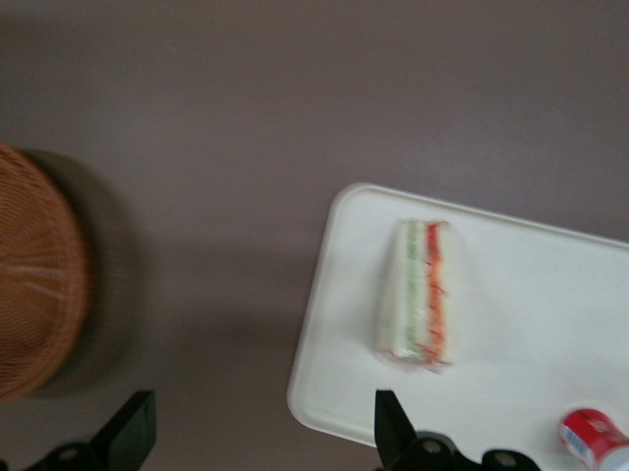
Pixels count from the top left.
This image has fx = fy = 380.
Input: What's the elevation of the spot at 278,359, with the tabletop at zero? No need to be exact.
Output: Around 0.00 m.
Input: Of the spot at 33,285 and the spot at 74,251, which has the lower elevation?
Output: The spot at 33,285.
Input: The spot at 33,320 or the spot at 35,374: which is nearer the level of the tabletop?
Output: The spot at 33,320.
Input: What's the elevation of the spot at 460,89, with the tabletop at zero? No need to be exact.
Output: Around 0.00 m.
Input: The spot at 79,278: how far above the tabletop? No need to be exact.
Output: Around 0.06 m.
